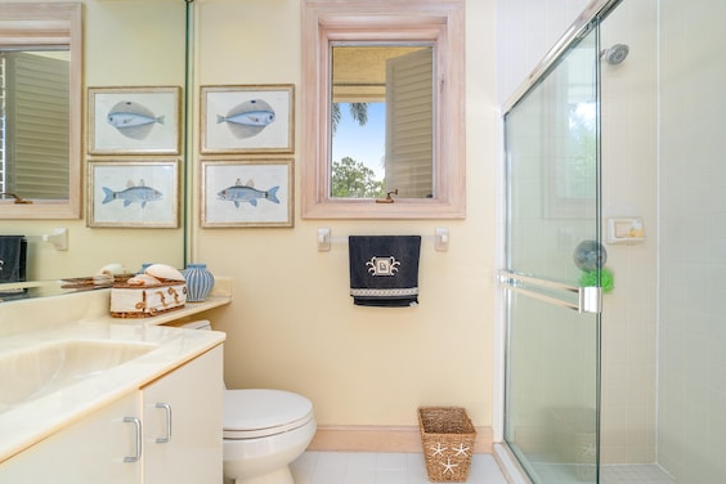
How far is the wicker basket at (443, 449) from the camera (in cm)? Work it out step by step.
Opposite edges: (447, 406), (447, 482)
Real size ~ 31.6 cm
Size in pixels = 482 - 406 = 76 px
Focal length ~ 370 px
Distance from the camera = focal length * real size / size in pixels = 370 * 31.6 / 76 = 153.8 cm
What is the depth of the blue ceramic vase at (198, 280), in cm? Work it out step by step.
Opposite edges: (198, 263), (198, 302)
Real size ~ 17.1 cm
Size in pixels = 302 - 263 = 39 px
Distance from the camera = focal length * real size / size in pixels = 370 * 17.1 / 39 = 162.2 cm
